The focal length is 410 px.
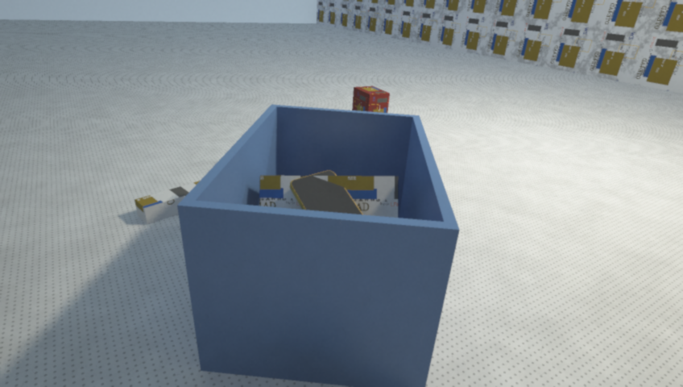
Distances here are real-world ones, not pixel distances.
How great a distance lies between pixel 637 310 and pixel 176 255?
0.727 meters

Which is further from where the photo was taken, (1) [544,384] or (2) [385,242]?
(1) [544,384]

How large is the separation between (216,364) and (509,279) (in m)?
0.466

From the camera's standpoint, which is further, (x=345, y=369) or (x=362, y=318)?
(x=345, y=369)

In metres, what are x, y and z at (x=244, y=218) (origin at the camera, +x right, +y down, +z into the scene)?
(-0.090, 0.023, 0.377)

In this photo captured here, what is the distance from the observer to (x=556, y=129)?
1470 millimetres

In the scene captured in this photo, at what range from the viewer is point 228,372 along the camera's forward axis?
47.2 centimetres

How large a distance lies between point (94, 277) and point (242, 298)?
0.329 m

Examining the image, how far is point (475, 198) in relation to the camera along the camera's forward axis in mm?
923

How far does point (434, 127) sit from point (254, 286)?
112.0 centimetres

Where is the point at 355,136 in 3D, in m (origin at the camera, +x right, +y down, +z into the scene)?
(0.025, -0.101, 0.718)

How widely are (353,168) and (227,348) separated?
0.394m

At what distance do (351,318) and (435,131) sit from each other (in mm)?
1054

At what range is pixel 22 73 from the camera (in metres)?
1.789

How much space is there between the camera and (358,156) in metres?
0.733

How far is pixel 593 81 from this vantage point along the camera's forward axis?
246.2 cm

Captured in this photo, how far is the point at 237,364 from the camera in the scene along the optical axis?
46.5 cm

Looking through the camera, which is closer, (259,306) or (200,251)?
(200,251)

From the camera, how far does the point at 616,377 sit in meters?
0.499

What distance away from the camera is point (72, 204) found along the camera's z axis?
0.800m

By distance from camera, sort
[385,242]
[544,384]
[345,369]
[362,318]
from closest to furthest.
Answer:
[385,242] → [362,318] → [345,369] → [544,384]

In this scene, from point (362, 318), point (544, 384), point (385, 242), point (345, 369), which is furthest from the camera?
point (544, 384)

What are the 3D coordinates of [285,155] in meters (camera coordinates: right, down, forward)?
(-0.103, -0.070, 0.743)
